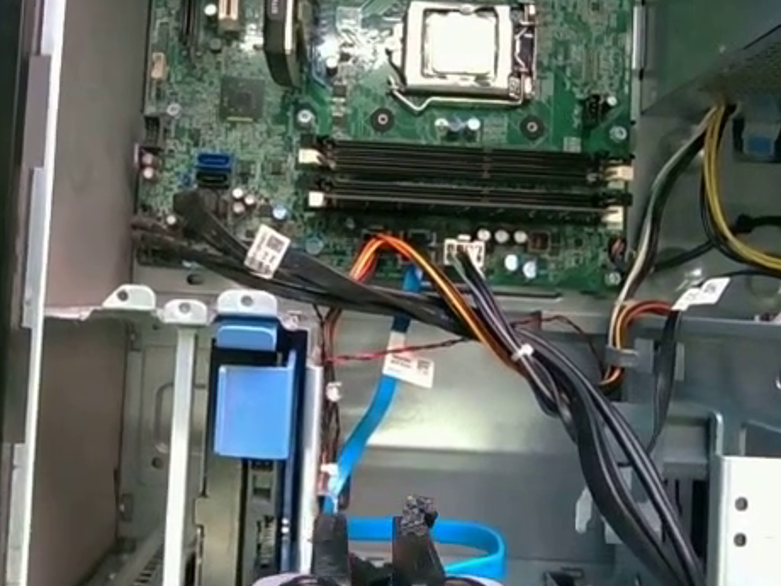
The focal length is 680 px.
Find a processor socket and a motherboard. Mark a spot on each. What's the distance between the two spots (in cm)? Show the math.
Processor socket: at (454, 50), depth: about 33.2 cm
Motherboard: at (389, 50), depth: about 33.6 cm
Gap in the image plane: about 3.2 cm
Depth gap = 33.6 - 33.2 = 0.4 cm
Straight-line distance = sqrt(gap in the image plane^2 + depth gap^2) = sqrt(3.2^2 + 0.4^2) = 3.2 cm
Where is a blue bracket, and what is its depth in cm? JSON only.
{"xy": [257, 394], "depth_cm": 19.3}
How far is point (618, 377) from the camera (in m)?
0.302
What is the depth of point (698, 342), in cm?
26.3
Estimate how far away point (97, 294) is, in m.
0.290
